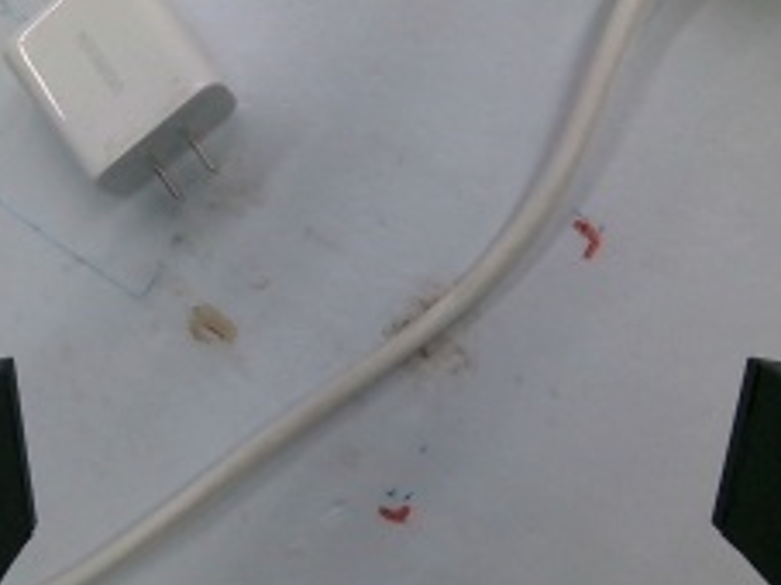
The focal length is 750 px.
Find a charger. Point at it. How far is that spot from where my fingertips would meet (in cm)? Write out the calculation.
Where the fingertips would meet: at (370, 428), depth ≈ 11.4 cm
Charger: at (118, 98), depth ≈ 20.5 cm
Ahead = object depth - fingertip depth = 20.5 - 11.4 = 9.1 cm
Right of the fingertips ≈ -6.1 cm
Down from the fingertips ≈ -8.5 cm
Straight-line distance = sqrt(ahead^2 + right^2 + down^2) = sqrt(9.1^2 + (-6.1)^2 + (-8.5)^2) = 13.9 cm
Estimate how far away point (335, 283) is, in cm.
22.4
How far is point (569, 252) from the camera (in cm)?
21.3
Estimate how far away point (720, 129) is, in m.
0.205
